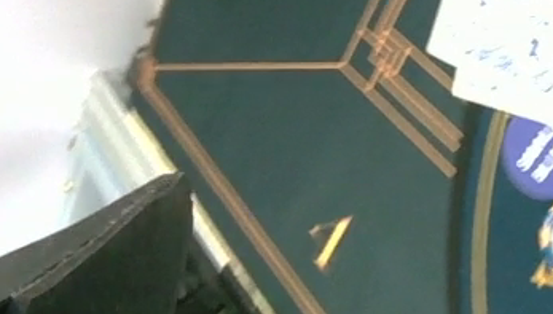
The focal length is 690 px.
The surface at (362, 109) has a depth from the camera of 43 centimeters.
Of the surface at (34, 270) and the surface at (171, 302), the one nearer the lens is the surface at (34, 270).
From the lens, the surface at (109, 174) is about 69 centimeters away.
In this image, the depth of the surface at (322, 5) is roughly 45 centimeters.
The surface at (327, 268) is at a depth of 47 centimeters.
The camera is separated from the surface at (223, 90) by 55 centimeters.
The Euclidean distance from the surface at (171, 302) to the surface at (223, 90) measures 41 centimeters.
